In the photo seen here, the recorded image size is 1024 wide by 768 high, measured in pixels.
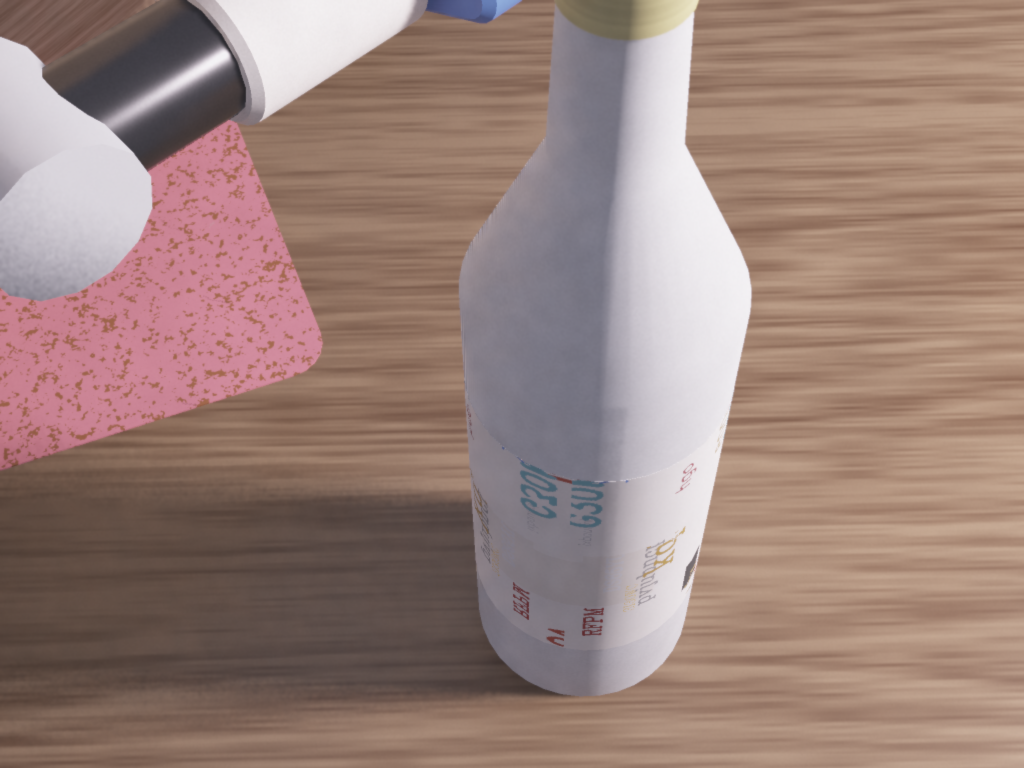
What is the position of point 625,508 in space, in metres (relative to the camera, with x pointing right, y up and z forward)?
(0.031, -0.034, 0.398)

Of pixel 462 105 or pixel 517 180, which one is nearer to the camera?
pixel 517 180

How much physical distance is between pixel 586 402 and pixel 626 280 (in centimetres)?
3.5

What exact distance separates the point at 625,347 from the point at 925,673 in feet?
0.766

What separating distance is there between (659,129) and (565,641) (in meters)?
0.213

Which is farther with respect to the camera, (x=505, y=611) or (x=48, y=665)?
(x=48, y=665)

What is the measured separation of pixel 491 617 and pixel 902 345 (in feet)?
0.704

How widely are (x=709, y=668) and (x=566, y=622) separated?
8.0cm

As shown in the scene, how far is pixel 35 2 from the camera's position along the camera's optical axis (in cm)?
55.7

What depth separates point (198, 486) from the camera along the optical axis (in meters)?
0.558

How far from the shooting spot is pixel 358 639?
52.2cm

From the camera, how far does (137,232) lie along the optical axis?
438 mm

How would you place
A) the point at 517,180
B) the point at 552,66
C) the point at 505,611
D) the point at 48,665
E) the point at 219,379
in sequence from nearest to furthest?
the point at 552,66 < the point at 517,180 < the point at 505,611 < the point at 48,665 < the point at 219,379

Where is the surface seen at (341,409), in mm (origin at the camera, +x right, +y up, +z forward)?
(-68, -10, 577)

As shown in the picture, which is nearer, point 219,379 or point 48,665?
point 48,665

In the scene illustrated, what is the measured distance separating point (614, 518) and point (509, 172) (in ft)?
0.921

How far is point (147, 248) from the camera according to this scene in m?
0.624

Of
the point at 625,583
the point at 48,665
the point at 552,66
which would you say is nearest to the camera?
the point at 552,66

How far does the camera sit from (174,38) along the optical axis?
1.430 ft

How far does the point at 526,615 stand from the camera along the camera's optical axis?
0.467 m

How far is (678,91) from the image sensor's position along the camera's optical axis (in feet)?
1.005

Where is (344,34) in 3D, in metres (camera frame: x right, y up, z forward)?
(-0.054, 0.112, 0.464)

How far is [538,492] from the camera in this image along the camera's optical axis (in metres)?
0.398
